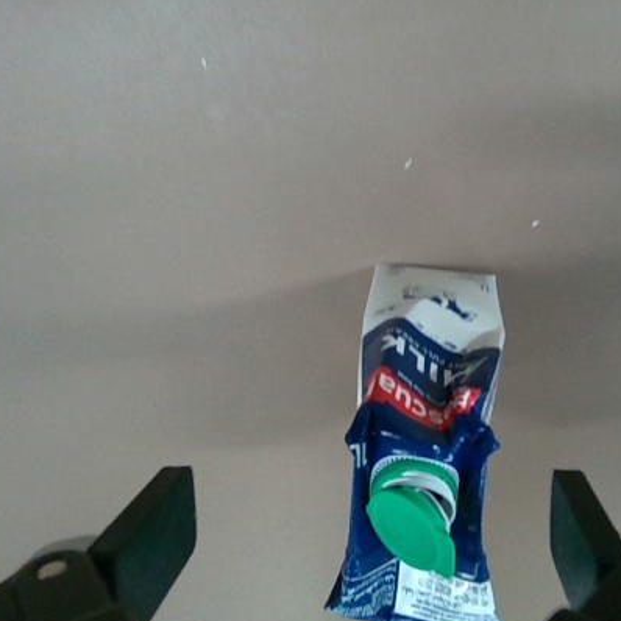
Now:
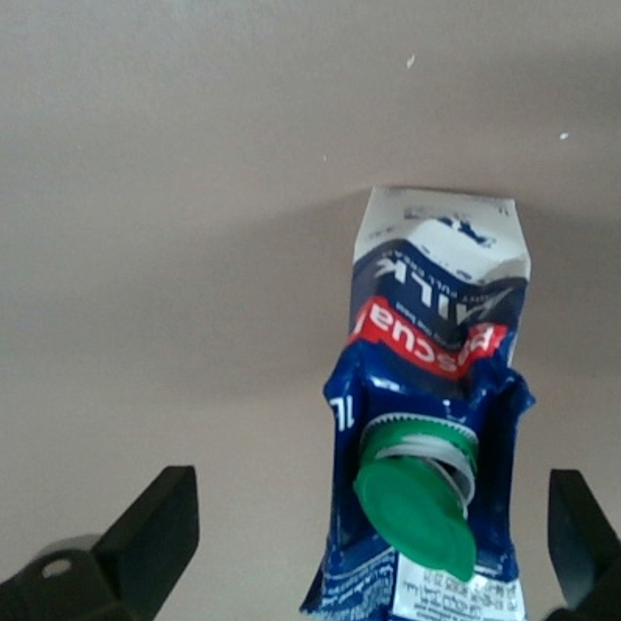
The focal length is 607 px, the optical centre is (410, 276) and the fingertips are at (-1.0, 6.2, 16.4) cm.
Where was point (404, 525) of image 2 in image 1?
[404, 539]
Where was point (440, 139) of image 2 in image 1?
[433, 225]
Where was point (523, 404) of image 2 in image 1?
[491, 449]
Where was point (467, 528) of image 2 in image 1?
[450, 541]
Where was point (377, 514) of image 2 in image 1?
[383, 531]
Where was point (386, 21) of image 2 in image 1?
[388, 131]
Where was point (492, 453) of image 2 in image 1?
[468, 485]
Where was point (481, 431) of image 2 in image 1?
[460, 468]
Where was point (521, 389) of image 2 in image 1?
[490, 437]
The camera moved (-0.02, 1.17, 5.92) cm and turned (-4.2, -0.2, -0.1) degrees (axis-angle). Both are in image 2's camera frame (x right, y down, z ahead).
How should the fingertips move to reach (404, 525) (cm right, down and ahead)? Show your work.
Match in image 1: (404, 539)
Lens distortion: small
With the camera's turn undone = (404, 539) rotated by (4.2, 0.2, 0.1) degrees = (406, 488)
Parallax in y = 488 − 525 = -37 px
Pixels from centre = 488 − 276 = 212 px
Depth = (focal length × move down − pixels from centre × move ahead) ÷ parallax = (607 × 1.17 − 212 × 5.92) ÷ (-37) = (710.19 − 1255.04) ÷ (-37) = -544.85 ÷ (-37) = 14.7 cm
Right of the camera = (x − centre x) × depth ÷ focal length = (404 − 410) × 14.7 ÷ 607 = -0.1 cm
Down from the camera = (y − centre y) × depth ÷ focal length = (525 − 276) × 14.7 ÷ 607 = 6.0 cm
Offset = (right, down, depth) − fingertips = (-0.1, 6.0, 14.7) − (-1.0, 6.2, 16.4) = (0.9, -0.2, -1.7) cm
Would the fingertips close on that exact spot? yes
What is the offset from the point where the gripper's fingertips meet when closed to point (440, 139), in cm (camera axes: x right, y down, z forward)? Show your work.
Match in image 1: (433, 225)
Lens distortion: small
With the camera's turn undone = (433, 225) rotated by (4.2, 0.2, 0.1) degrees = (435, 180)
Parallax in y = 180 − 139 = 41 px
Pixels from centre = 180 − 276 = -96 px
Depth = (focal length × move down − pixels from centre × move ahead) ÷ parallax = (607 × 1.17 − (-96) × 5.92) ÷ 41 = (710.19 − (-568.32)) ÷ 41 = 1278.51 ÷ 41 = 31.2 cm
Right of the camera = (x − centre x) × depth ÷ focal length = (440 − 410) × 31.2 ÷ 607 = 1.5 cm
Down from the camera = (y − centre y) × depth ÷ focal length = (139 − 276) × 31.2 ÷ 607 = -7.0 cm
Offset = (right, down, depth) − fingertips = (1.5, -7.0, 31.2) − (-1.0, 6.2, 16.4) = (2.5, -13.2, 14.8) cm
Would the fingertips close on that exact spot? no
